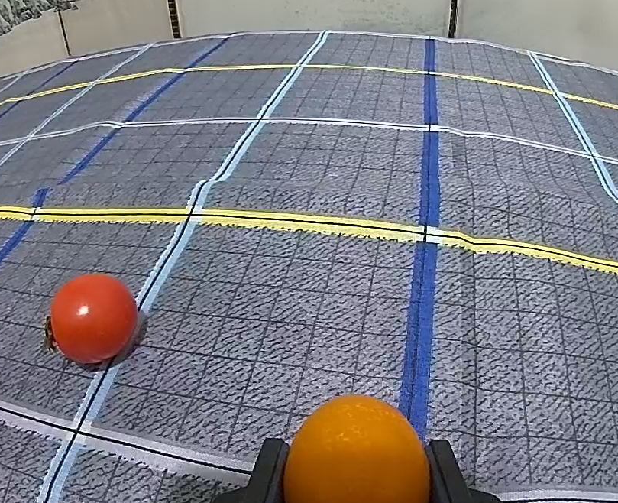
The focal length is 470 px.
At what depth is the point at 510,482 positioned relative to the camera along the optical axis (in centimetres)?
10.8

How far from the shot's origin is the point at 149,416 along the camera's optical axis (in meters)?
0.134

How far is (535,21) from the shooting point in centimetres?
63.0

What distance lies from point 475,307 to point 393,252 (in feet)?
0.133

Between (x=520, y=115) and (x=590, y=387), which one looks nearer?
(x=590, y=387)

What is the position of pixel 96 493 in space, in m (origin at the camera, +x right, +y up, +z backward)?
(-0.065, -0.068, -0.115)

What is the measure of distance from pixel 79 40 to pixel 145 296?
1.119 metres

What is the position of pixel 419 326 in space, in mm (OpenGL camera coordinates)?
(37, -25, -153)

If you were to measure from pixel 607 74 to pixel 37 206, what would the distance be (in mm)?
501

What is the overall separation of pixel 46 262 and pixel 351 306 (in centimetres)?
14.6

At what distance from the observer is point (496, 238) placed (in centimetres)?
18.7

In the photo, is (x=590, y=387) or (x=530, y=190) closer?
(x=590, y=387)

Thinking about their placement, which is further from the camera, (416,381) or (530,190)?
(530,190)

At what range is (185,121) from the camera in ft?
0.976

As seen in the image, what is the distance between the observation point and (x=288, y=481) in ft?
0.306

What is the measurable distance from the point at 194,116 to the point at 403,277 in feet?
0.658

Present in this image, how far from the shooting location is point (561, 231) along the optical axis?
190mm

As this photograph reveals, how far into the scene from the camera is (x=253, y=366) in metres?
0.146

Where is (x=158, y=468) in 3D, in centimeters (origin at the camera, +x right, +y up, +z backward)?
(-4.5, -6.1, -12.1)

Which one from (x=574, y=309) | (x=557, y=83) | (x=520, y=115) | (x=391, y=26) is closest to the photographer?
(x=574, y=309)

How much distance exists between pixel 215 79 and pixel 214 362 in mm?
278

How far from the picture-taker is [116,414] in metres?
0.136

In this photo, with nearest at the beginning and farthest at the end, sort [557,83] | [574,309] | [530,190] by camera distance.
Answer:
[574,309] < [530,190] < [557,83]
